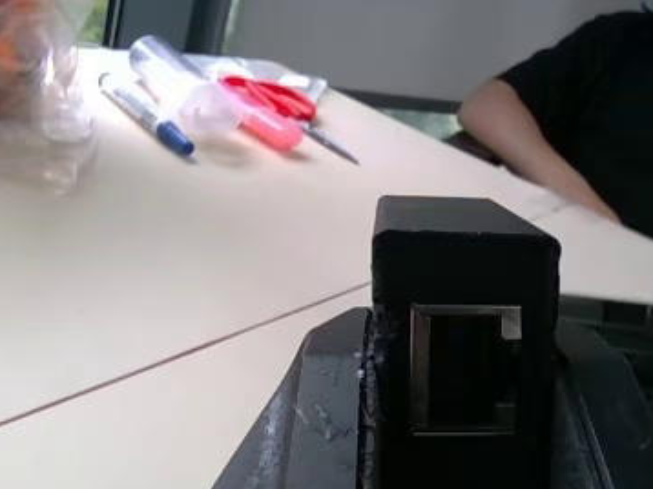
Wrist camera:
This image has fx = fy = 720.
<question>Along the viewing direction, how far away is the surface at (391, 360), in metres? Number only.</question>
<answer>0.08</answer>
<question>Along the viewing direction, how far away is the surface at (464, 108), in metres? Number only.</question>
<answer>1.04</answer>
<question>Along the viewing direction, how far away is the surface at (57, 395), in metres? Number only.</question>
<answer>0.25</answer>
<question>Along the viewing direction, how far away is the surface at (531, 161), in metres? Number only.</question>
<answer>0.96</answer>
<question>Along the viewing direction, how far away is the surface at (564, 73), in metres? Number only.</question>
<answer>1.04</answer>
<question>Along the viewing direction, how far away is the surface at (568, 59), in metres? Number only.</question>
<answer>1.05</answer>
